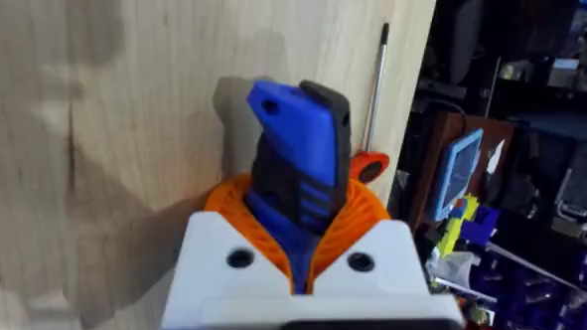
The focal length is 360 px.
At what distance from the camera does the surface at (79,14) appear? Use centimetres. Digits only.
10.8
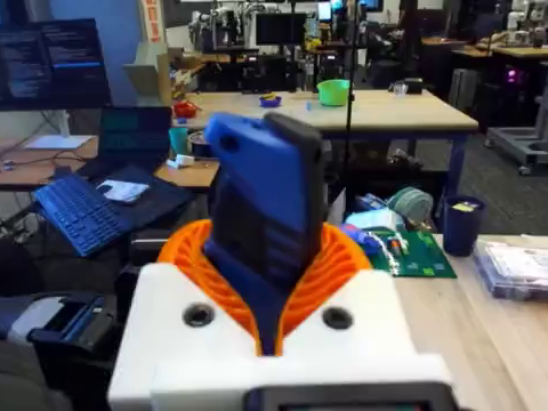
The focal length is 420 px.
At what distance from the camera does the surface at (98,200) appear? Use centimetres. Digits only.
100.9
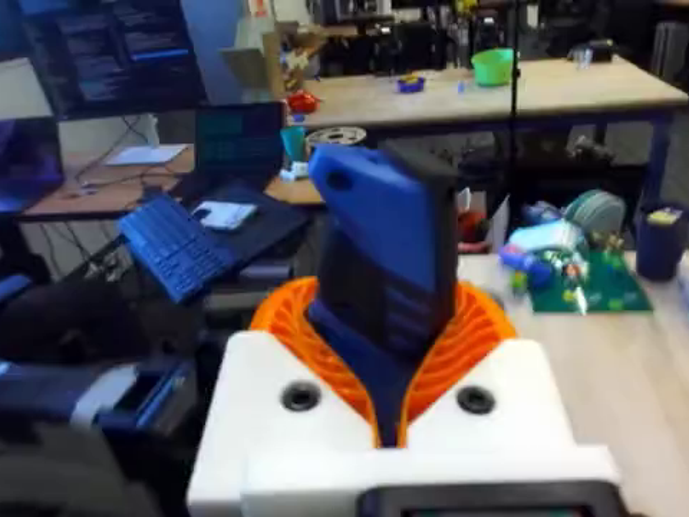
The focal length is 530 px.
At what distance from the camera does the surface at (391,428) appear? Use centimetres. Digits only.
16.9
